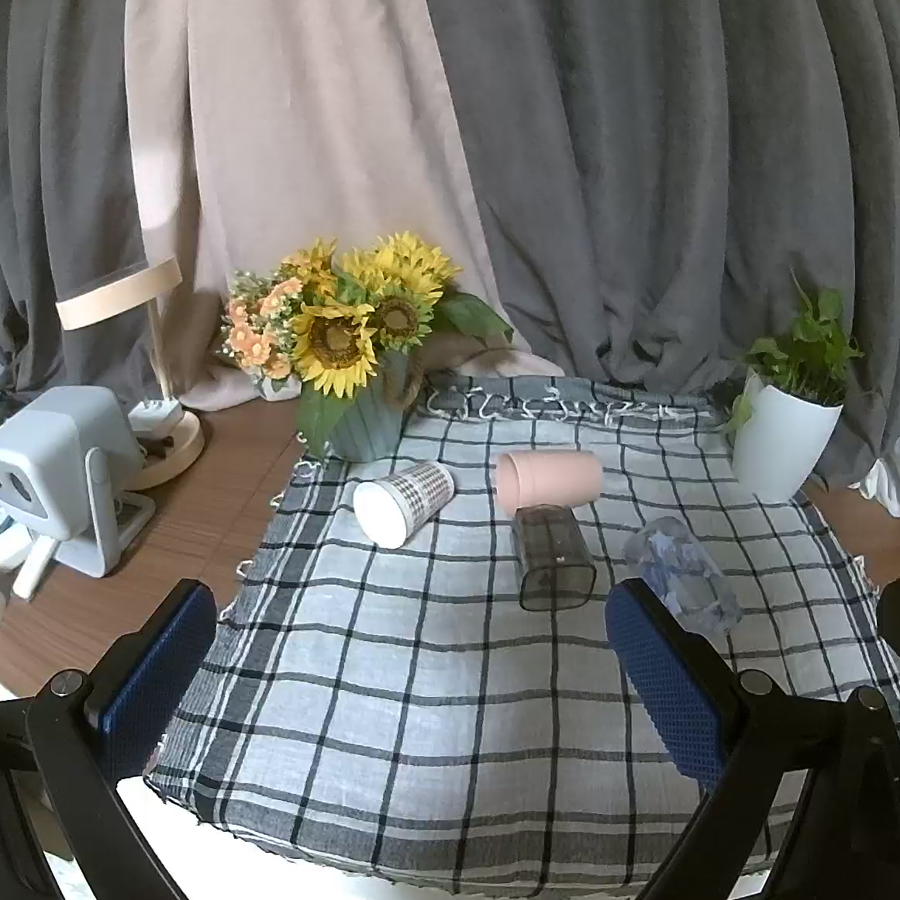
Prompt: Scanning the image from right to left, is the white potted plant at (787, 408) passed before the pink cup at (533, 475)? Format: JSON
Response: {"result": "yes"}

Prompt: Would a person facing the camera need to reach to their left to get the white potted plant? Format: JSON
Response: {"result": "yes"}

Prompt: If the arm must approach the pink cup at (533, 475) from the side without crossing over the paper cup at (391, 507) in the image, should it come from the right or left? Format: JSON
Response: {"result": "right"}

